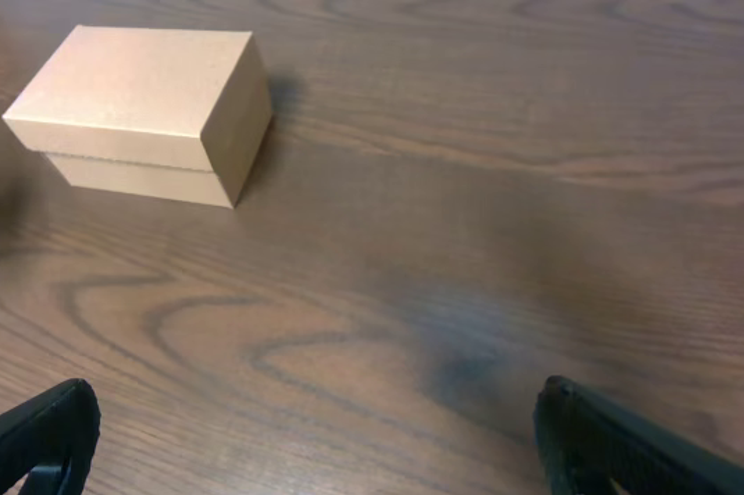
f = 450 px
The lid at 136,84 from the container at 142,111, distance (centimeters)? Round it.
I get 4 centimeters.
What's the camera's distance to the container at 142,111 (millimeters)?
Roughly 369 millimeters.
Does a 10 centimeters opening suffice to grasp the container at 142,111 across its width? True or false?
False
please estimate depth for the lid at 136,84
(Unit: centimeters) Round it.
I'd say 39 centimeters.
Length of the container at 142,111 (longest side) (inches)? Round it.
9 inches end to end.
